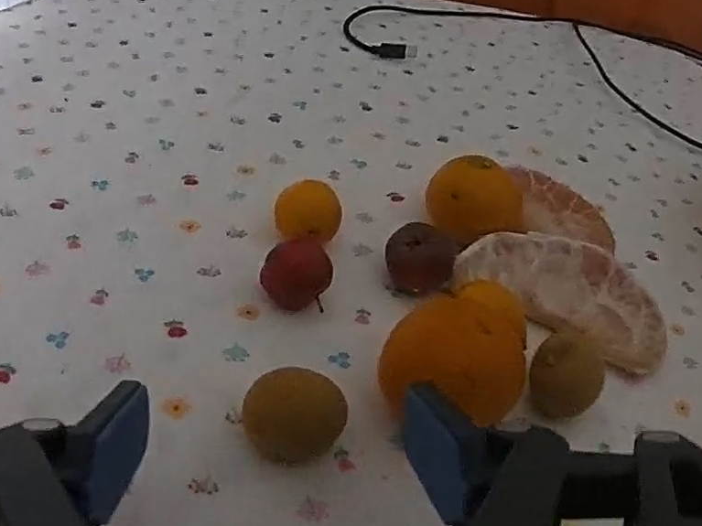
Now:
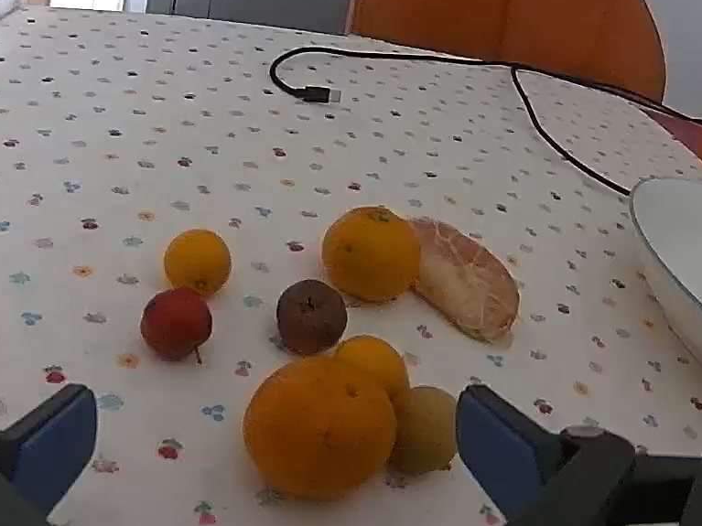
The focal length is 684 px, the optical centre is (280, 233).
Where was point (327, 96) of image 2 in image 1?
[403, 52]
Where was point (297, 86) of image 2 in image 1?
[372, 43]
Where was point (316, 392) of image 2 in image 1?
[453, 331]
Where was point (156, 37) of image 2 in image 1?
[224, 0]
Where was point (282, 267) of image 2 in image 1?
[385, 217]
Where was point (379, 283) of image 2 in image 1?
[484, 229]
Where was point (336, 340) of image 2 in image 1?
[453, 284]
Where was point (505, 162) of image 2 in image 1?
[580, 114]
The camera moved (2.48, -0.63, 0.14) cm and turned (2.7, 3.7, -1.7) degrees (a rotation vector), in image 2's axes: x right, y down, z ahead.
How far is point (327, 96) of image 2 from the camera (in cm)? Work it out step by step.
In image 1: (403, 52)
Lens distortion: too large to triangulate
Depth ≈ 43.6 cm
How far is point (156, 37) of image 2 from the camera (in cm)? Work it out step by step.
In image 1: (224, 0)
Lens distortion: too large to triangulate
Depth ≈ 49.0 cm
